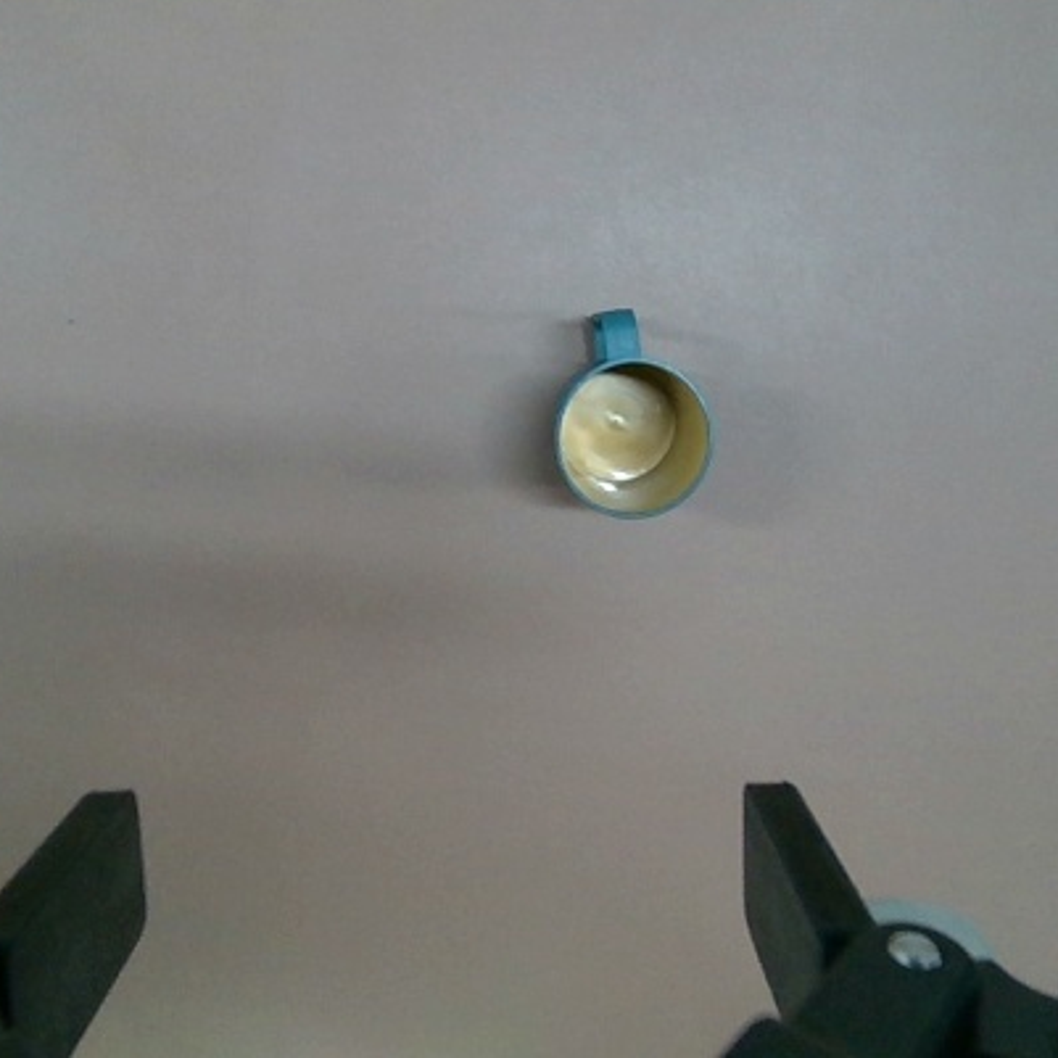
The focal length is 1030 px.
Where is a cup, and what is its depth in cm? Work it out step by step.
Position in the image: (634, 439)
Edge pixels: (605, 513), (658, 364)
Size in the image = sqrt((658 - 605)**2 + (513 - 364)**2) = 158 px
Physical size ~ 9.1 cm
Distance = focal length * physical size / size in the image = 1030 * 9.1 / 158 = 59.3 cm
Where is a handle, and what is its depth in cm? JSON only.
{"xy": [610, 325], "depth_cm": 58.0}
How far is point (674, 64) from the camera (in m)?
0.59
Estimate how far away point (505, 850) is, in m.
0.64
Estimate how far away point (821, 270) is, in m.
0.60
